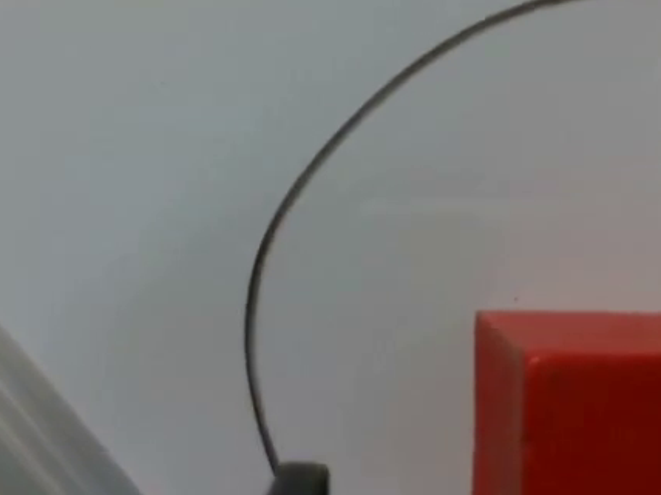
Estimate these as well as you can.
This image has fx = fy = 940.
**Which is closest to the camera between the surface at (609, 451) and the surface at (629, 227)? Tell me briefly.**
The surface at (609, 451) is in front.

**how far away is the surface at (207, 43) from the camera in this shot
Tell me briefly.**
It's 15 cm away.

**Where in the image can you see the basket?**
This photo doesn't show any basket.

